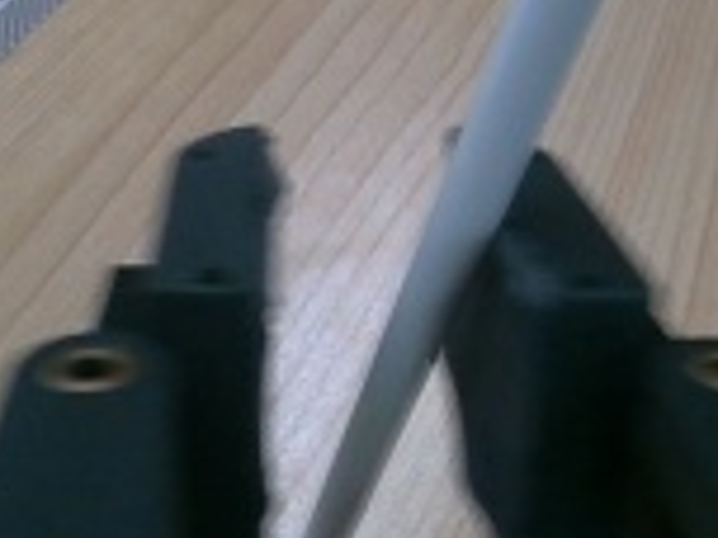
Query: What's the distance from my viewpoint to the surface at [87, 195]? I need it in m. Use a full sentence.
Result: In this image, the depth of the surface at [87, 195] is roughly 0.210 metres.
Query: Depth comparison between the surface at [224, 16] and the surface at [446, 530]: which is farther? Use a full sentence.
Result: Given the surface at [224, 16] and the surface at [446, 530], the farther one from the lens is the surface at [224, 16].
Query: Check whether the distance from the camera to the surface at [555, 493] is below 0.05 metres. Return a boolean.
Result: false
Query: is the surface at [474, 228] closer than 0.12 metres to the camera
Return a boolean.
Result: true
Query: depth from camera for the surface at [432, 110]
I need it in m. Use a full sentence.
Result: The depth of the surface at [432, 110] is 0.224 metres.
Query: What is the depth value of the surface at [640, 11]? I need it in m. Use a full sentence.
Result: The z-distance from the camera to the surface at [640, 11] is 0.242 metres.
Query: Roughly how far is the surface at [224, 16] from the surface at [555, 493] in the actual scene? I need it in m. Use a full sentence.
Result: The segment joining the surface at [224, 16] and the surface at [555, 493] has a length of 0.180 metres.
